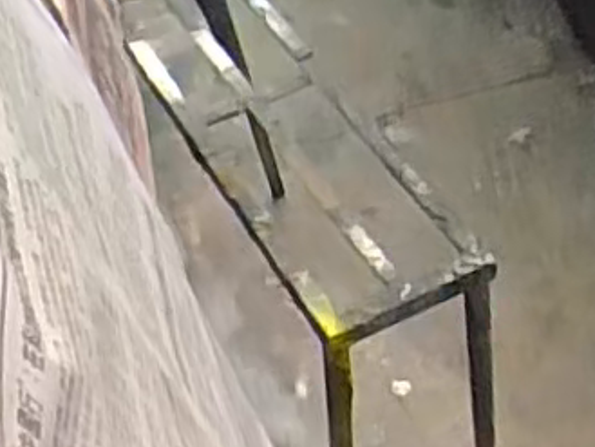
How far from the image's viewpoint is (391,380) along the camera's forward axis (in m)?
1.766

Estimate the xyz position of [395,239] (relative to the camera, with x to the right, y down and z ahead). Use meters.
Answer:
(0.178, 0.030, 1.936)

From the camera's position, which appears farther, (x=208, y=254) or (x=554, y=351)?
(x=208, y=254)

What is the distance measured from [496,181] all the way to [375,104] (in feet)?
1.265

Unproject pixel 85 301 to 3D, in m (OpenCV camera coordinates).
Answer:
(-0.058, 0.021, 0.288)

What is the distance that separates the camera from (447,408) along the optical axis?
1.694 m

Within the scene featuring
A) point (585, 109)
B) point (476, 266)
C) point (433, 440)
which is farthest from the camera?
point (585, 109)

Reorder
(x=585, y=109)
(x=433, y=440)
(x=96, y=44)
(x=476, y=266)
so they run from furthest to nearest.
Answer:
(x=585, y=109)
(x=433, y=440)
(x=476, y=266)
(x=96, y=44)

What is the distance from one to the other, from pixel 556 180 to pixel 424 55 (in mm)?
457

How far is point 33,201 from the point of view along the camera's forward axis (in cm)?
29.0

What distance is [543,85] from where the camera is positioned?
2149 millimetres

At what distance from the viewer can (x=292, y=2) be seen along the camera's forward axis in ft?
8.650

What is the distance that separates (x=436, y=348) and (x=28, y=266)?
1505 millimetres

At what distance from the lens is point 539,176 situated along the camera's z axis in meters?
2.053

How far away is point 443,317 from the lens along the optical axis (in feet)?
5.640

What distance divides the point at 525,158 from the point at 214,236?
63.1cm

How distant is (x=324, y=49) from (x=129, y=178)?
2.002 metres

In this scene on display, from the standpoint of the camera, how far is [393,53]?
235.0cm

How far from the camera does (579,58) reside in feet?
7.562

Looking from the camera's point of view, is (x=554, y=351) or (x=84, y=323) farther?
(x=554, y=351)

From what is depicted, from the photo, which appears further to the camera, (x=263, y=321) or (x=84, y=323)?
(x=263, y=321)

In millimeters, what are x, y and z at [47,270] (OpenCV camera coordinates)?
(-64, 12, 270)

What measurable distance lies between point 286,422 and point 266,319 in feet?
0.774
